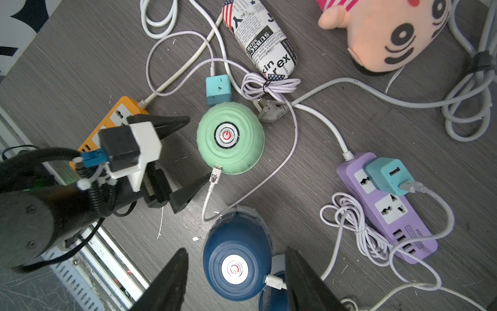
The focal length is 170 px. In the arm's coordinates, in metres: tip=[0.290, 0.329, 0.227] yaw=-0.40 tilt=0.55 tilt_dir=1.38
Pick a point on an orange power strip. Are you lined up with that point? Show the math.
Orange power strip: pixel (118, 113)
Spot straight below the gripper: (255, 198)
Error right in the picture ≈ -0.239 m
Error up in the picture ≈ 0.136 m
Picture right, in the arm's axes = (cos(yaw), sin(yaw)) = (cos(-0.40), sin(-0.40)) = (0.921, -0.389)
Picture up, in the arm's axes = (-sin(yaw), cos(yaw)) = (0.389, 0.921)
Move = error right × picture right + error up × picture up = -0.239 × (0.921, -0.389) + 0.136 × (0.389, 0.921) = (-0.167, 0.218) m
Target = tip + move = (0.290, 0.329) + (-0.167, 0.218) = (0.123, 0.547) m
Length of the move = √((-0.167)² + 0.218²) = 0.275 m
Lined up (within 0.02 m)? 0.275 ≥ 0.02, so no
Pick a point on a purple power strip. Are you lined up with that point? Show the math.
Purple power strip: pixel (387, 204)
Spot straight below the gripper: (255, 198)
Error right in the picture ≈ 0.192 m
Error up in the picture ≈ 0.000 m
Picture right, in the arm's axes = (cos(yaw), sin(yaw)) = (cos(-0.40), sin(-0.40)) = (0.921, -0.389)
Picture up, in the arm's axes = (-sin(yaw), cos(yaw)) = (0.389, 0.921)
Move = error right × picture right + error up × picture up = 0.192 × (0.921, -0.389) + 0.000 × (0.389, 0.921) = (0.177, -0.075) m
Target = tip + move = (0.290, 0.329) + (0.177, -0.075) = (0.467, 0.254) m
Length of the move = √(0.177² + (-0.075)²) = 0.192 m
Lined up (within 0.02 m)? 0.192 ≥ 0.02, so no
